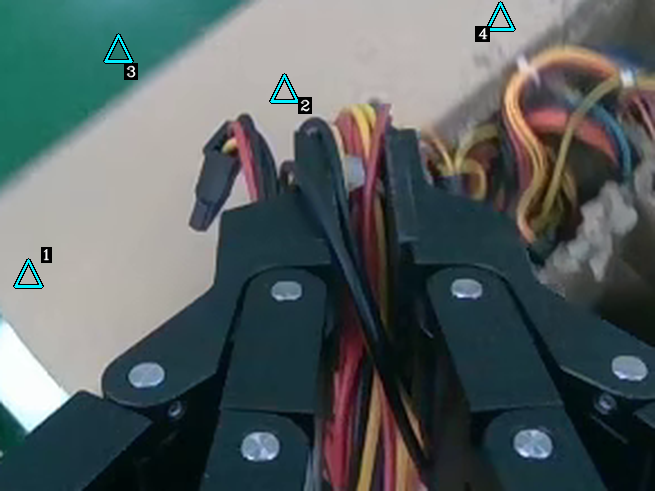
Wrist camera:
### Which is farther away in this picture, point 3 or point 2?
point 3

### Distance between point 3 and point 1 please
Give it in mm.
1125

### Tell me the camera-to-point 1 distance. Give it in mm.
469

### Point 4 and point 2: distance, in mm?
118

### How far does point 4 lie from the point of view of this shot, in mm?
502

